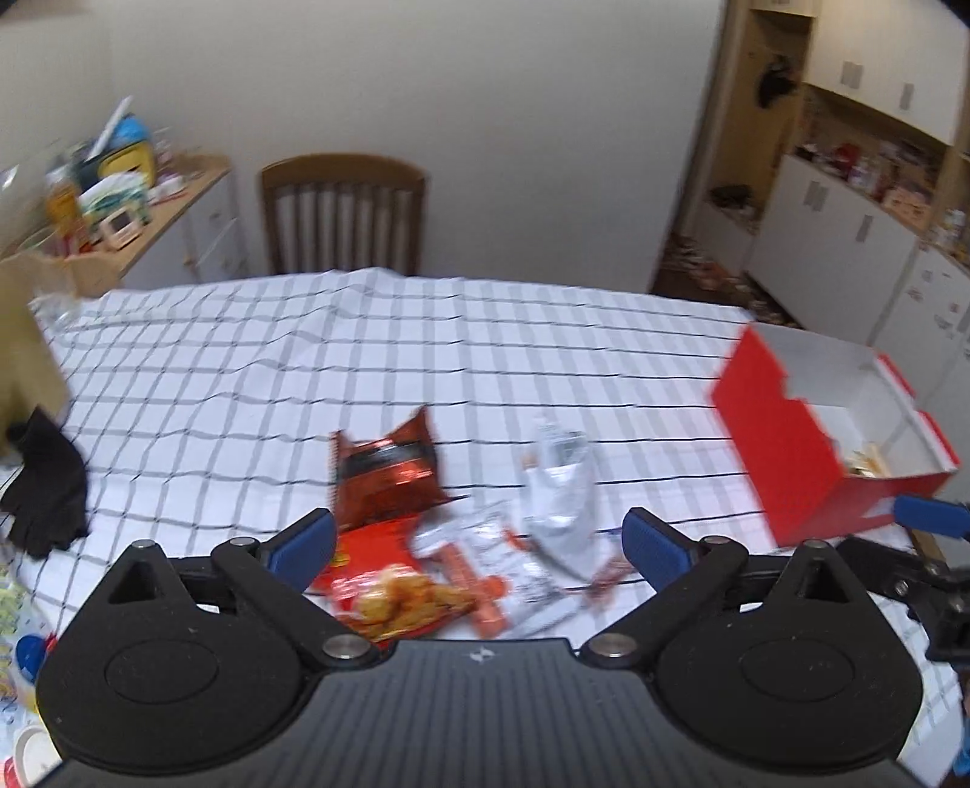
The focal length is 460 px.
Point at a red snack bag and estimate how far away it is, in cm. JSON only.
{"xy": [388, 477], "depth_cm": 27.1}
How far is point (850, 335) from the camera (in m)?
1.460
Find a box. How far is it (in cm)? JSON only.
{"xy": [799, 400], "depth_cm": 29.7}
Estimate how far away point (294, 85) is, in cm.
76.1
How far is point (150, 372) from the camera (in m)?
0.370
